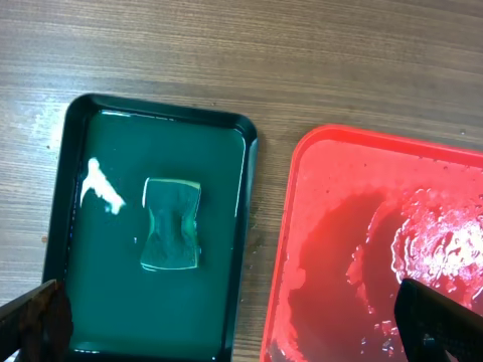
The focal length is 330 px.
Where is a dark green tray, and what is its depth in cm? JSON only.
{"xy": [158, 122], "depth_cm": 35.2}
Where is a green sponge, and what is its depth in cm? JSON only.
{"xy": [171, 195], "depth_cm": 32.7}
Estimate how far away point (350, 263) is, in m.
0.367
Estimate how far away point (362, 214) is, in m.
0.370
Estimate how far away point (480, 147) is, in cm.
38.8
